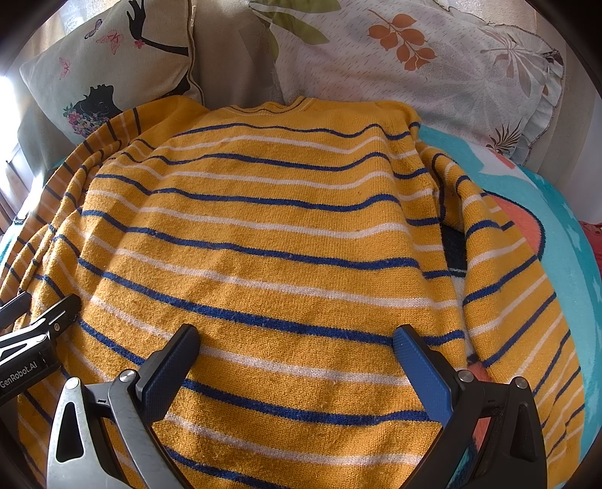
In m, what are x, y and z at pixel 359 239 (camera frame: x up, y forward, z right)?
(0.012, 0.139, 0.038)

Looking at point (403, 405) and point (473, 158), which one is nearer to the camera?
point (403, 405)

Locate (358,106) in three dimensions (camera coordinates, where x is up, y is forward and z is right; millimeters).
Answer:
(177, 220, 71)

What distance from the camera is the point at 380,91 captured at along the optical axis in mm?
228

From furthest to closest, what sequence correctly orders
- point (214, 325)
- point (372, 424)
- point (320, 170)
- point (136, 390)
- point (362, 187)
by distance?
point (320, 170) > point (362, 187) > point (214, 325) > point (372, 424) > point (136, 390)

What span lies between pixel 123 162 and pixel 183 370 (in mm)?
212

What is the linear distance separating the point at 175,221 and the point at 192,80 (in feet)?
0.930

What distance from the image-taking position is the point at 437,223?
14.0 centimetres

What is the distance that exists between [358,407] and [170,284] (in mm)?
121

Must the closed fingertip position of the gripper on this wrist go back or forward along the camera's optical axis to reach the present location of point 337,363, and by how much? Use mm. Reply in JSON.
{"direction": "back", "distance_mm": 30}

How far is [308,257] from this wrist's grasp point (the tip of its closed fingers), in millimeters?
38

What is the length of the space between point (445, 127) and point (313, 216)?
0.275 metres

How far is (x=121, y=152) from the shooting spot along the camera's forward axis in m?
0.191

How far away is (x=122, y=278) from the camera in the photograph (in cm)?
12.0

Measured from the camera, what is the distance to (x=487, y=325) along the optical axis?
9.8 cm

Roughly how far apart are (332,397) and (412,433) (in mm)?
45

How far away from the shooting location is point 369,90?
232 mm

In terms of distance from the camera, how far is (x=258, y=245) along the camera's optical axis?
0.138m

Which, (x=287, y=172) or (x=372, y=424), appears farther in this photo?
(x=287, y=172)

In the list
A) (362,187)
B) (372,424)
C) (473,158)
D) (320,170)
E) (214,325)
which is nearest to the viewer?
(372,424)

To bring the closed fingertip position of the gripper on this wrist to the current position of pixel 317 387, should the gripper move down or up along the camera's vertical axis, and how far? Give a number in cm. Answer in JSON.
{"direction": "down", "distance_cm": 2.2}

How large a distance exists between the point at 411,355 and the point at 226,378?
0.279 feet

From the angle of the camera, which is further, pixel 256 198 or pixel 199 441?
pixel 256 198

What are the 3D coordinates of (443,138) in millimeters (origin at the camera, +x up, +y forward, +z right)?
(164, 239, 200)

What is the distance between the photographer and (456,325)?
10.1cm

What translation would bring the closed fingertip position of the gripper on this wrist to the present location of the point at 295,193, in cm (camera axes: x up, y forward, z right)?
(8.3, 3.1, -0.3)

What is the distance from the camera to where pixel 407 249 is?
120 mm
